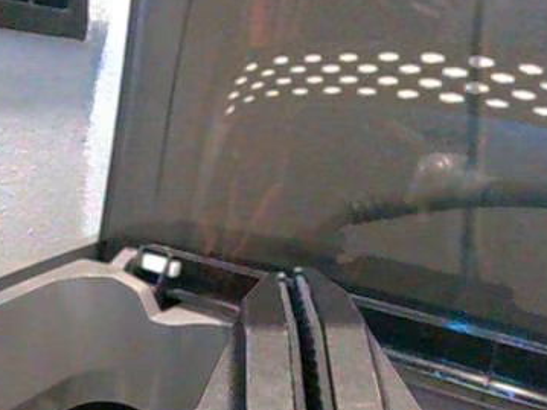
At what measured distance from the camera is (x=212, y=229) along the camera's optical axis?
1.341 feet

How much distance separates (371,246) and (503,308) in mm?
80

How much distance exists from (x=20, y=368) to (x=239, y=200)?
0.168 meters

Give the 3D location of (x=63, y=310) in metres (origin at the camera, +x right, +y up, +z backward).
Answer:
(-0.131, -0.066, -0.373)

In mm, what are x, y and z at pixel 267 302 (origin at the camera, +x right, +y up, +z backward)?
(-1, -15, -94)

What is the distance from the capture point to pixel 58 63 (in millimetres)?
554

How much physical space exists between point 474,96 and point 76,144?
400mm

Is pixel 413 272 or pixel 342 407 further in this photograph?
pixel 413 272

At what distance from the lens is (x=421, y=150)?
1.171ft

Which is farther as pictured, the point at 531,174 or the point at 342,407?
the point at 531,174

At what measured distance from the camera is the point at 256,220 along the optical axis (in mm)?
398

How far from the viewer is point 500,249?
34.7cm

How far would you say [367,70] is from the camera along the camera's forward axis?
1.187ft

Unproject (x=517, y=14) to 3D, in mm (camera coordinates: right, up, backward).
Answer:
(126, 99, -328)

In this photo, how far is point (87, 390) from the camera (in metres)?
0.386

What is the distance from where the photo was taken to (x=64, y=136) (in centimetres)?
58.3

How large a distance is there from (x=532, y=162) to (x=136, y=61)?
0.256 meters

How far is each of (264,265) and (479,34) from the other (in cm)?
18.5

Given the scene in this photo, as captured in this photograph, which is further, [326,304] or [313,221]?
[313,221]

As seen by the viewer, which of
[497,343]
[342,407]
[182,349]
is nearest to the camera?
[342,407]

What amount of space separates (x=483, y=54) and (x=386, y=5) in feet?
0.197

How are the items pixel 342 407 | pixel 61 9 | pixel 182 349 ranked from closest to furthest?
pixel 342 407 → pixel 182 349 → pixel 61 9

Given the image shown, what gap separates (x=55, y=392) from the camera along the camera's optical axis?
36.9 centimetres
